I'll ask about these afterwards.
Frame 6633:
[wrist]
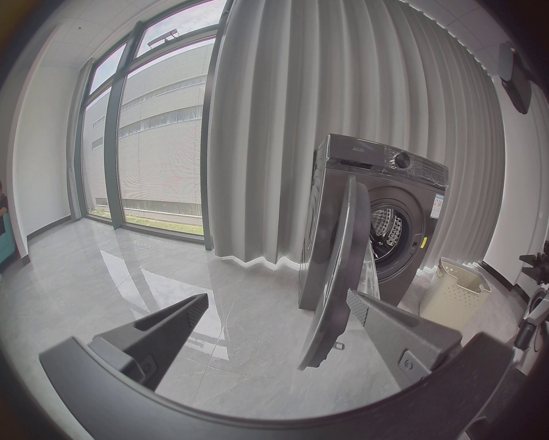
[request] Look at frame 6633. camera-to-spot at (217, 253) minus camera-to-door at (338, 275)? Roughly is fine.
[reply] Approx. 95 cm.
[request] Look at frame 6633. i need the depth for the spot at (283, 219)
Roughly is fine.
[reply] Approx. 99 cm.
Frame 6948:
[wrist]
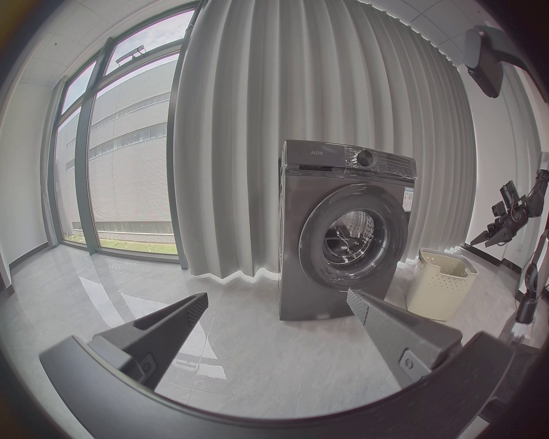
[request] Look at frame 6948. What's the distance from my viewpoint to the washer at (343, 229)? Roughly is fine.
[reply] Approx. 62 cm.
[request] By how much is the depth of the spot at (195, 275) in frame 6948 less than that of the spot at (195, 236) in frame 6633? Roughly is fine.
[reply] 33 cm.
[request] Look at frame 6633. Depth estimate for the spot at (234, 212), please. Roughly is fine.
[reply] Approx. 101 cm.
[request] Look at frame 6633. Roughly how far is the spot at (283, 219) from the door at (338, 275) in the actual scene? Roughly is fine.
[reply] Approx. 85 cm.
